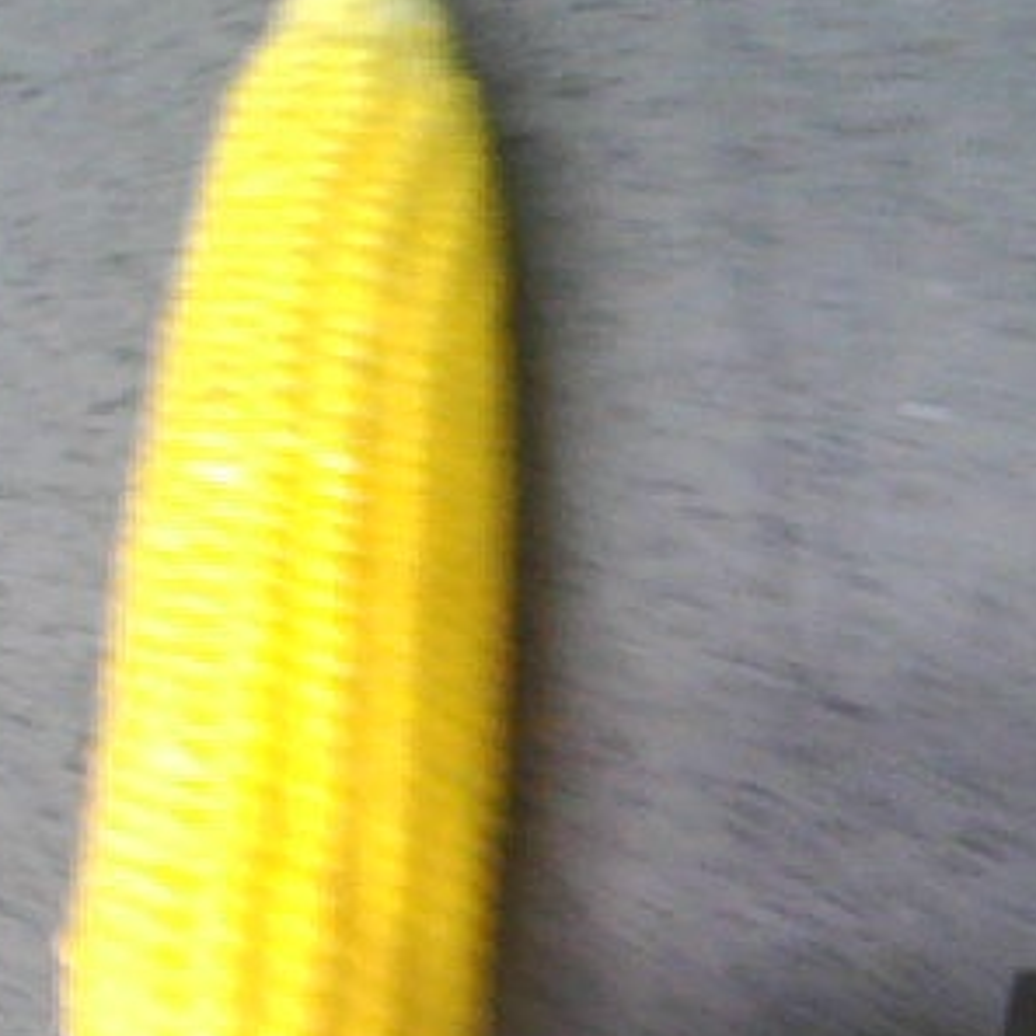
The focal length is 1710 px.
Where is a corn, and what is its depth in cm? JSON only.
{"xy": [277, 936], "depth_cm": 19.6}
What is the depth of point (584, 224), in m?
0.266
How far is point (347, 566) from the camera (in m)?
0.207
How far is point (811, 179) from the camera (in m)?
0.261
